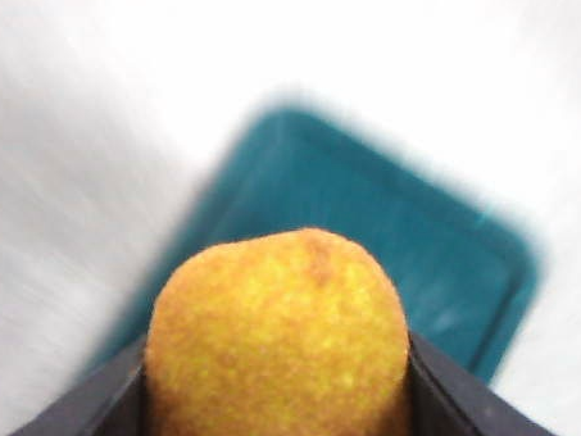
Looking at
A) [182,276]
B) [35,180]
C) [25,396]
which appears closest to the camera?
[182,276]

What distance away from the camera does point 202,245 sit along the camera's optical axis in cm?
29.2

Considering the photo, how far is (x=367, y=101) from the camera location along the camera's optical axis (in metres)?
0.319

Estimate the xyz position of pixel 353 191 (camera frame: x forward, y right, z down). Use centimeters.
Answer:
(30.3, 3.3, -1.4)

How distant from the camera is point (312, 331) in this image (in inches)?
3.84

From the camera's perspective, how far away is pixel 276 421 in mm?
93

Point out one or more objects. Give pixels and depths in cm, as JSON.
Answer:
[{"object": "fruit", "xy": [277, 377], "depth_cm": 9.3}]

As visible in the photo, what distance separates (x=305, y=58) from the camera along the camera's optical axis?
32.4 centimetres

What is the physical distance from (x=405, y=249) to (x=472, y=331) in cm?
5.0

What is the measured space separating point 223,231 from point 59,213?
0.276 feet

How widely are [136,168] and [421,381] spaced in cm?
23.2

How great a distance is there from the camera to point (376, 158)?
0.308 m

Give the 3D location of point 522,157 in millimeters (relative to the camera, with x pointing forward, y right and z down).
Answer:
(314, 124, -33)

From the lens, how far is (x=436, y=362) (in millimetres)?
107

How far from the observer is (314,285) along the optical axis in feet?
0.344

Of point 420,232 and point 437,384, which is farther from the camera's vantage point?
point 420,232

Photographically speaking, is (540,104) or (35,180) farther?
(540,104)

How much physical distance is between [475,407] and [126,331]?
21.8 cm
